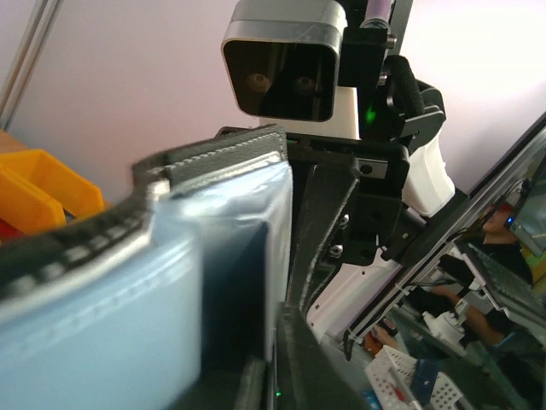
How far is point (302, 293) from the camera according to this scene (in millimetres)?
126

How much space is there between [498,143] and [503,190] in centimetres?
10.3

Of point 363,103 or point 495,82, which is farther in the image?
point 495,82

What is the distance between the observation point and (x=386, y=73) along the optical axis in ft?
0.752

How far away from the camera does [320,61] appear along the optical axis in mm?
114

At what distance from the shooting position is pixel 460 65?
676 mm

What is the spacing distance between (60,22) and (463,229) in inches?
39.13

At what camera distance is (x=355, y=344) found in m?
0.880

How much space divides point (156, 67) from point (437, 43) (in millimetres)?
594

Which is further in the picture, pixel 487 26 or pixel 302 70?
pixel 487 26

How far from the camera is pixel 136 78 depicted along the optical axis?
0.746 metres

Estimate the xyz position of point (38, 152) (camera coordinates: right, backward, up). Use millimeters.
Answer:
(-448, -641, 97)

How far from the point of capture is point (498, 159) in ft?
2.381

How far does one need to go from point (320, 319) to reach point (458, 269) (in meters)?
0.471

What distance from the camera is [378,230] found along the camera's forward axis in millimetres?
182

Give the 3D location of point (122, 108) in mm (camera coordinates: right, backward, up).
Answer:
(-342, -767, 216)

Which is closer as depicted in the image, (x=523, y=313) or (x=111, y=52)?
(x=523, y=313)

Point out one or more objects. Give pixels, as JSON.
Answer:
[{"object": "card holder", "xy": [171, 282]}]
